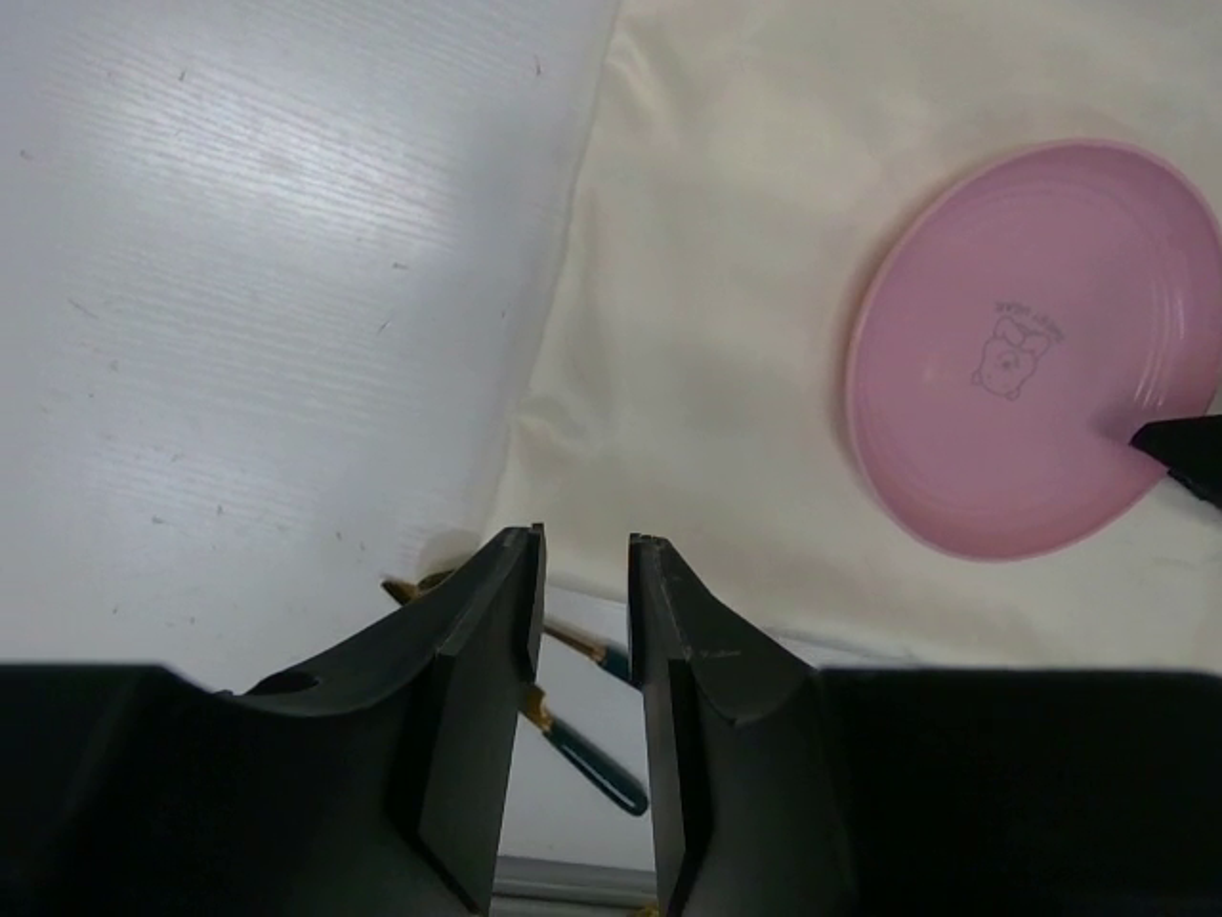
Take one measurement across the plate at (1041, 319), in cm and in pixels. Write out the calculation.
True size ~ 20.2 cm
Edge pixels: (1033, 148), (1033, 554)
Size in the image = 554 - 148 = 406 px
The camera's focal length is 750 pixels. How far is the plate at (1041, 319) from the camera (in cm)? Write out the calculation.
Distance = focal length * true size / size in the image = 750 * 20.2 / 406 = 37.3 cm
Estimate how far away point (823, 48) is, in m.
0.307
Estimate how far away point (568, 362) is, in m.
0.332
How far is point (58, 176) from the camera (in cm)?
27.9
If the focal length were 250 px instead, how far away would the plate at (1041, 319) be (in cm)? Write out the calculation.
Distance = focal length * true size / size in the image = 250 * 20.2 / 406 = 12.4 cm
